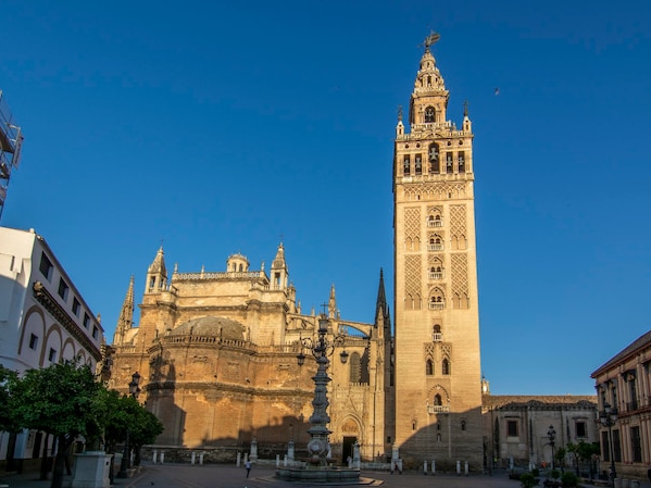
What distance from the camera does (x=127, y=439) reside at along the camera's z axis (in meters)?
26.6

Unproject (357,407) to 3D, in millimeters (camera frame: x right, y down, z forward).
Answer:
(2715, 14034, 49837)

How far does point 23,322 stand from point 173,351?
83.9 feet

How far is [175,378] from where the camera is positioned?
4758 centimetres

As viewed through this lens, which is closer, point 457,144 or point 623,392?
point 623,392

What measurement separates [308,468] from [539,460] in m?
43.1

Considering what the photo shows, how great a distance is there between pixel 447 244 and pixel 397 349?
993 cm

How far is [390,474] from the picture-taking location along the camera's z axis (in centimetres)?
3857

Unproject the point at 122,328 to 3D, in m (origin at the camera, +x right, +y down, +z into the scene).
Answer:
(-21.41, 8.93, 60.79)

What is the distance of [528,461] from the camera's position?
192 feet

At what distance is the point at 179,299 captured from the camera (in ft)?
186

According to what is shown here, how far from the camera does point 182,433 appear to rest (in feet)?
150

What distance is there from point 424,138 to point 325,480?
123 ft

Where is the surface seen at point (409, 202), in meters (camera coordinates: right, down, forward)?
(7.44, -3.67, 51.53)

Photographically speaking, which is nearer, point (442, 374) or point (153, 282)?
point (442, 374)

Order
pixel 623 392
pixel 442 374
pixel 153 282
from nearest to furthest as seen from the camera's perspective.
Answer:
pixel 623 392 → pixel 442 374 → pixel 153 282

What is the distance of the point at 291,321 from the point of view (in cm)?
5750

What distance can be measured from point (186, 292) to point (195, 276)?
5.90 ft

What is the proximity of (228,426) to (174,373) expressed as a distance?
6.26 meters

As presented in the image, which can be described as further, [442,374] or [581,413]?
[581,413]

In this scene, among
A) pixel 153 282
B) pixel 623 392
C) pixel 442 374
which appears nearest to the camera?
pixel 623 392

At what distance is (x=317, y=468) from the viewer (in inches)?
911

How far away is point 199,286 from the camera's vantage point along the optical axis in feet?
186
